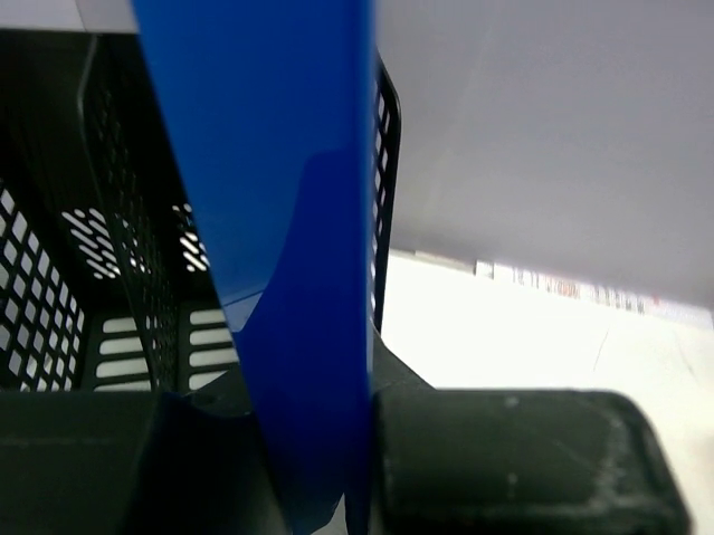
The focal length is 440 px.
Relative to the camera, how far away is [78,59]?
254mm

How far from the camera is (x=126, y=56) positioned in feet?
0.845

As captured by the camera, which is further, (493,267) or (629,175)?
(493,267)

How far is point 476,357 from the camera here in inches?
18.28

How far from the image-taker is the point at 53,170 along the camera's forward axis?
0.997ft

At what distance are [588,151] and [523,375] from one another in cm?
23.5

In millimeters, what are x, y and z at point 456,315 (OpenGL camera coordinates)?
(112, -54, -496)

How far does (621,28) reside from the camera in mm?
351

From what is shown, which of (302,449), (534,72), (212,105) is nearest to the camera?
(212,105)

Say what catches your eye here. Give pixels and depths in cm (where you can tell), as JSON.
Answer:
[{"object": "rack", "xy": [112, 278]}, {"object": "blue folder", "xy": [268, 222], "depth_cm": 4.8}]

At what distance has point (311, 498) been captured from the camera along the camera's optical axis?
0.082 meters

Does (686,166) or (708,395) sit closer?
(686,166)

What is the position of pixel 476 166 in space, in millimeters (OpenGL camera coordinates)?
(127, 107, -469)

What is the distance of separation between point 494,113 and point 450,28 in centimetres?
9.1

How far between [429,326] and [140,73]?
35.4 centimetres

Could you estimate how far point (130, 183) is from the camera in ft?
0.936

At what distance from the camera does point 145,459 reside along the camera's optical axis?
30mm

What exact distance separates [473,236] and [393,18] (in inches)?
10.53
